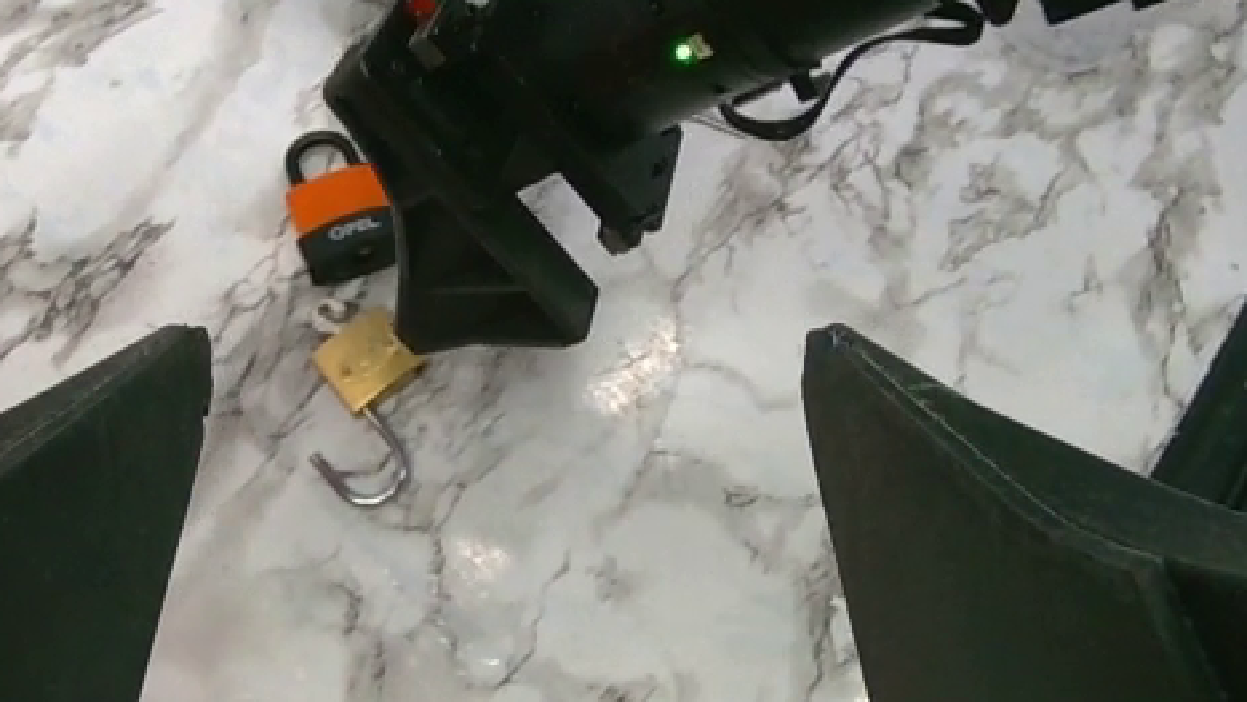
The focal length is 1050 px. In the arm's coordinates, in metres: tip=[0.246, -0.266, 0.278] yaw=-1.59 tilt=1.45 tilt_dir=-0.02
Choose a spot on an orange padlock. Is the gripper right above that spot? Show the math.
Orange padlock: at (343, 220)
Spot straight below the gripper: (470, 674)
Offset right in the image ≈ -0.060 m
Offset up in the image ≈ 0.167 m
Image right, in the arm's axes = (cos(yaw), sin(yaw)) = (cos(-1.59), sin(-1.59)) = (-0.019, -1.000)
Image up, in the arm's axes = (-sin(yaw), cos(yaw)) = (1.000, -0.019)
Move = offset right × image right + offset up × image up = -0.060 × (-0.019, -1.000) + 0.167 × (1.000, -0.019) = (0.168, 0.057) m
New position = tip + move = (0.246, -0.266) + (0.168, 0.057) = (0.414, -0.209) m
Distance to move = √(0.168² + 0.057²) = 0.177 m
Lined up (within 0.02 m)? 0.177 ≥ 0.02, so no
